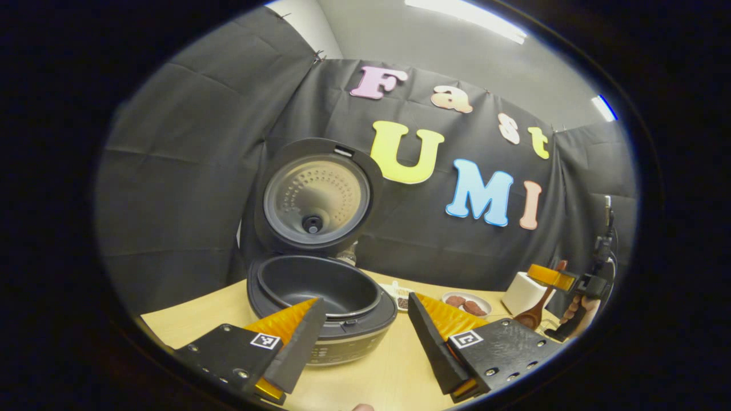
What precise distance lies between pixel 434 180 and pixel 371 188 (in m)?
0.516

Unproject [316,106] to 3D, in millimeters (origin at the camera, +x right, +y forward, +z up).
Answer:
(-267, 807, 634)

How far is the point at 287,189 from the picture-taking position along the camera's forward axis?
1.019 ft

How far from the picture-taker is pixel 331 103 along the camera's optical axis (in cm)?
80.3

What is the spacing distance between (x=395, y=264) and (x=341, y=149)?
2.305 ft

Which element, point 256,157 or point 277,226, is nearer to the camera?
point 277,226

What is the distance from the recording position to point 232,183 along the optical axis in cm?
65.3

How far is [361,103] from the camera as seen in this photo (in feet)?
2.609

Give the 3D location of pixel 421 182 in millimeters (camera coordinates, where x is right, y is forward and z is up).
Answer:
(254, 800, 146)

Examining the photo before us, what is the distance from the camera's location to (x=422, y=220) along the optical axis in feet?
2.665

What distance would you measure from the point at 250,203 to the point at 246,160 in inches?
9.91

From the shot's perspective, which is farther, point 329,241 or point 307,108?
point 307,108

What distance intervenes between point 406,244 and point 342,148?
2.103ft

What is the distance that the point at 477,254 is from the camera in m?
0.801

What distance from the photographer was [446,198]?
31.26 inches

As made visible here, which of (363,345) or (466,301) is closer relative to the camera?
(363,345)

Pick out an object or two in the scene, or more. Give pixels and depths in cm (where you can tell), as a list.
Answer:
- white holder (521,292)
- spoon (534,317)
- rice cooker (335,278): 39.4 cm

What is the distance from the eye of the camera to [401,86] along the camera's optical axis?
0.771 metres
